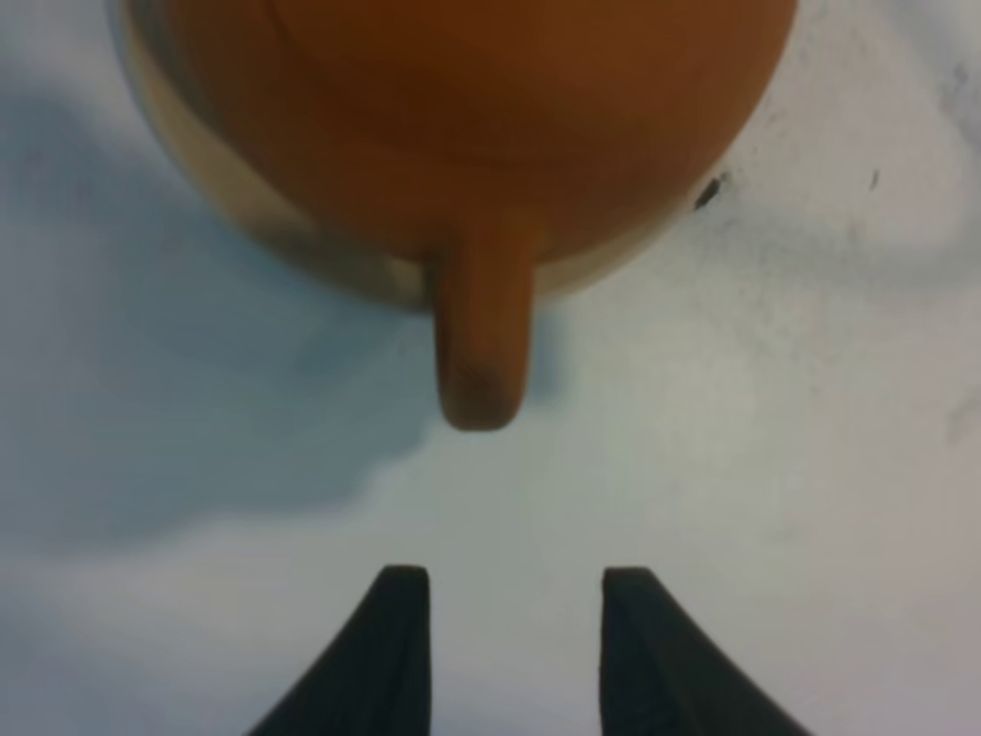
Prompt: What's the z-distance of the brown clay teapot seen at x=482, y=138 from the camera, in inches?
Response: 4.4 in

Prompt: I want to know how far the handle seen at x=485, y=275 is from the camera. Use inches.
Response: 4.7 in

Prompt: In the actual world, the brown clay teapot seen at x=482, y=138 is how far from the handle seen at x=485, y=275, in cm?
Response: 1.8 cm

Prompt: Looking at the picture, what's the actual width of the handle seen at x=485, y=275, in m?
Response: 0.013 m

